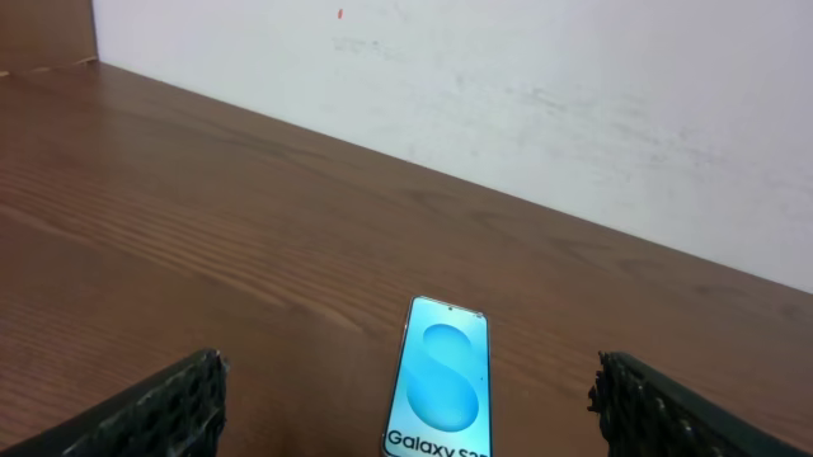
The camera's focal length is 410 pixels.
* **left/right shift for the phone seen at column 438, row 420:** 1.9 centimetres to the right
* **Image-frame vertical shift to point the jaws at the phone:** down
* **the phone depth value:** 26.4 centimetres
